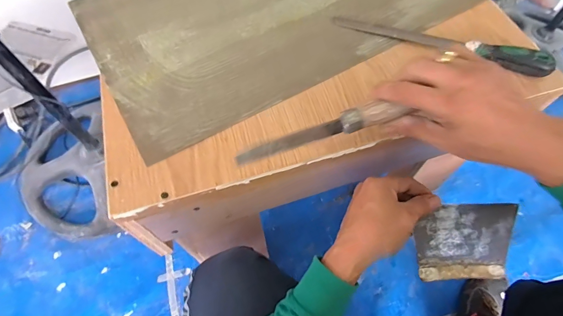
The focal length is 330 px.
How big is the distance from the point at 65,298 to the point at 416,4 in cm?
107.4

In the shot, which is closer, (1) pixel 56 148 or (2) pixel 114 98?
(2) pixel 114 98

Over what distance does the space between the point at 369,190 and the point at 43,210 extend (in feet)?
3.389

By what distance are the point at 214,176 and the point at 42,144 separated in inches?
39.14

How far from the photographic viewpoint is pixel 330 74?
440 millimetres

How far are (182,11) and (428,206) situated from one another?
0.447 meters

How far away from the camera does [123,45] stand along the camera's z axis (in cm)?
46.9

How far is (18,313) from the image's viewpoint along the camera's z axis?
901 millimetres

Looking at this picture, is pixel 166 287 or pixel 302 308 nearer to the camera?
pixel 302 308

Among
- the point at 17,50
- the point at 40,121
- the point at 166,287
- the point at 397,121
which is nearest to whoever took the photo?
the point at 397,121

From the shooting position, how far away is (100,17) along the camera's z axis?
1.642 ft

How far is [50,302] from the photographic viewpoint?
0.904 m

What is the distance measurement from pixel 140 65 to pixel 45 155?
33.78 inches

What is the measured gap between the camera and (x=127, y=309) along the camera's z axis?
876 millimetres

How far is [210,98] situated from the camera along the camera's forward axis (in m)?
0.417

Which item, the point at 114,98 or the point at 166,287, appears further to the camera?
the point at 166,287

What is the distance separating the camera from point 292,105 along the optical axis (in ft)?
1.364

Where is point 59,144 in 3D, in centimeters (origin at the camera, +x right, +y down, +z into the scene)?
(-71.8, -4.4, 111.7)

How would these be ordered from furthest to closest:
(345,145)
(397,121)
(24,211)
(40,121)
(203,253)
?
(40,121) > (24,211) > (203,253) > (345,145) > (397,121)

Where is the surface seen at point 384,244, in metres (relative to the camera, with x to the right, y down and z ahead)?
(0.111, 0.094, 0.347)

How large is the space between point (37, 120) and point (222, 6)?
3.347 ft

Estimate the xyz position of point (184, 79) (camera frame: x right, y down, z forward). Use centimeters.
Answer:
(-12.4, -10.2, 43.2)

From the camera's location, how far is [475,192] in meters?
1.006
